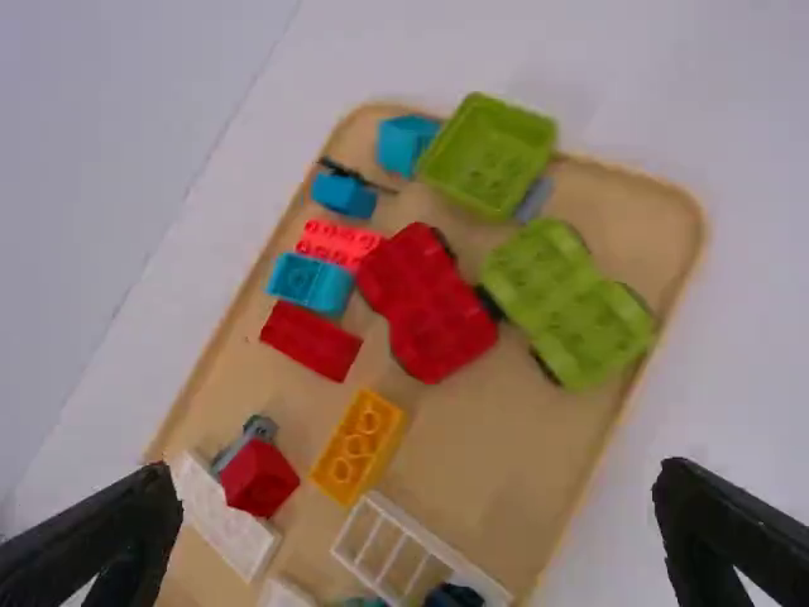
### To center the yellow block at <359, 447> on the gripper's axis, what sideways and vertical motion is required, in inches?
Left by 1.3 inches / down by 5.2 inches.

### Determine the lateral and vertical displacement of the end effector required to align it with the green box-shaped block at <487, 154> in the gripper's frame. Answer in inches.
Right by 1.7 inches / up by 0.9 inches.

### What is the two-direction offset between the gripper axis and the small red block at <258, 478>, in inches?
Left by 3.8 inches / down by 6.0 inches.

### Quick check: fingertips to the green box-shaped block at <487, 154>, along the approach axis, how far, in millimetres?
Roughly 244 millimetres.

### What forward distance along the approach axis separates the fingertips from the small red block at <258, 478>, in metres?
Roughly 0.152 metres.

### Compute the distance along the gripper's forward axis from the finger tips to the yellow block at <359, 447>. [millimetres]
Roughly 159 millimetres.

